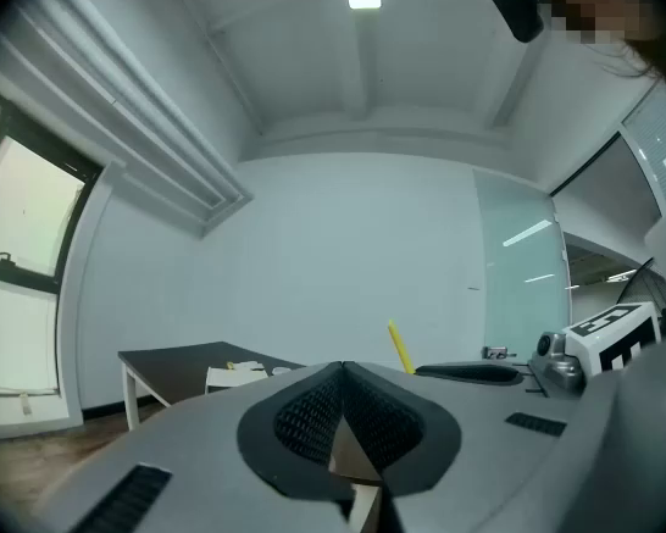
Operator: Compute the depth of the box located at (233,378) in camera coordinates.
Robot: Approx. 0.7 metres
Operator: Find the depth of the spot at pixel (415,128).
Robot: Approx. 1.8 metres
Operator: Going by depth from the camera, is the spot at pixel (427,316) the nearer one relative to the spot at pixel (360,407)?
Robot: No
Operator: Depth to the spot at pixel (428,311), please.
Robot: Approx. 1.2 metres
Operator: Of the two, the spot at pixel (247,257) and the spot at pixel (343,122), which one is farther back?
Robot: The spot at pixel (343,122)
Operator: How far are the spot at pixel (415,128) and the box located at (233,378) from each other?
Robot: Approx. 2.9 metres
